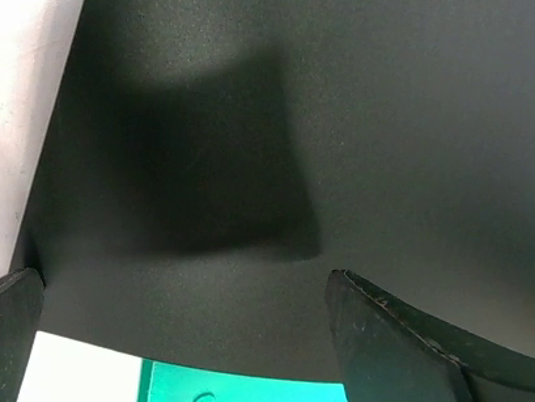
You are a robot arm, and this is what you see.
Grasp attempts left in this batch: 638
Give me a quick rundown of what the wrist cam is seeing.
Mostly a plain dark grey surface with a soft shadow across it. Dark gripper fingers poke in at the lower left and lower right, and a pale strip runs down the left edge. Along the bottom there's a white and teal item, only partly in frame.
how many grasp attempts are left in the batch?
There are 638 grasp attempts left.
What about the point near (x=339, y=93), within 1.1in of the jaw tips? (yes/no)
No.
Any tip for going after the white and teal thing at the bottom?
Back up for a fuller view first.
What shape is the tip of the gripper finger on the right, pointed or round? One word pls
Pointed
